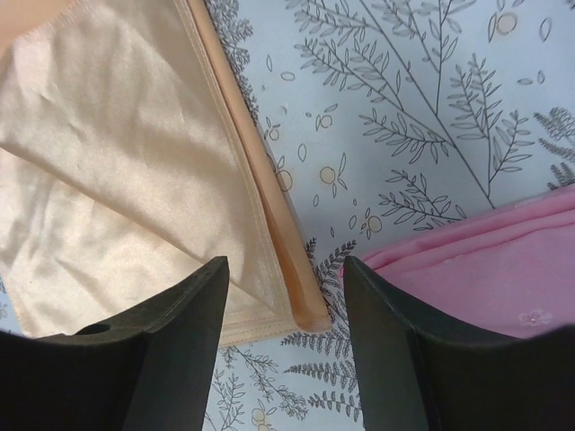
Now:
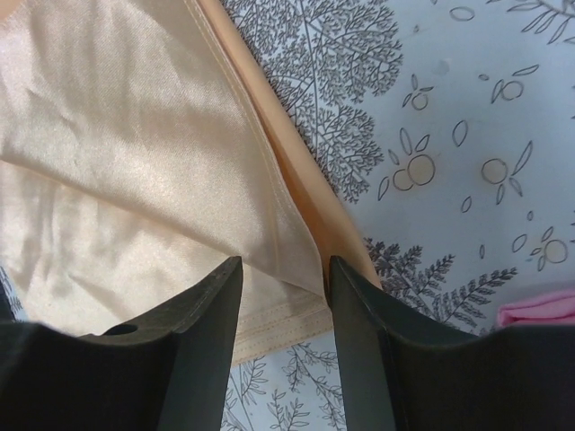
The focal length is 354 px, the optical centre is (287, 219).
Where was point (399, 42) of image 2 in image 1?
[254, 97]
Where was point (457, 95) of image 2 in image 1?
[295, 128]
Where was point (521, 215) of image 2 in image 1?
[349, 202]
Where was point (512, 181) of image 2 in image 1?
[339, 180]
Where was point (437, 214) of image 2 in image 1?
[299, 210]
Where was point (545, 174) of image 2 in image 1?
[357, 173]
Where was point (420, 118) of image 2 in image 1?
[276, 145]
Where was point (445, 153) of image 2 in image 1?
[295, 167]
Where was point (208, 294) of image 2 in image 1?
on the gripper
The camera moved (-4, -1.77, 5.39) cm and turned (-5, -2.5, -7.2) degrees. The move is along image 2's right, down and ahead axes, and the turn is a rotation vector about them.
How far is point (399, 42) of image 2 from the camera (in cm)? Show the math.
Same point in image 1: (254, 97)
Lens distortion: small
With the camera's turn undone = (254, 97) rotated by (5, 2.5, 7.2) degrees = (287, 59)
Parallax in x = 287 - 399 = -112 px
Pixels from centre = 287 - 287 = 0 px
Depth = (focal length × move right - pixels from centre × move ahead) / parallax = (354 × (-4) - 0 × 5.39) / (-112) = (-1416 - 0) / (-112) = -1416 / (-112) = 12.6 cm
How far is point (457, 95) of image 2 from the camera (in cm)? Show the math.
Same point in image 1: (295, 128)
Lens distortion: small
With the camera's turn undone = (295, 128) rotated by (5, 2.5, 7.2) degrees = (325, 97)
Parallax in x = 325 - 457 = -132 px
Pixels from centre = 325 - 287 = 38 px
Depth = (focal length × move right - pixels from centre × move ahead) / parallax = (354 × (-4) - 38 × 5.39) / (-132) = (-1416 - 204.82) / (-132) = -1620.82 / (-132) = 12.3 cm
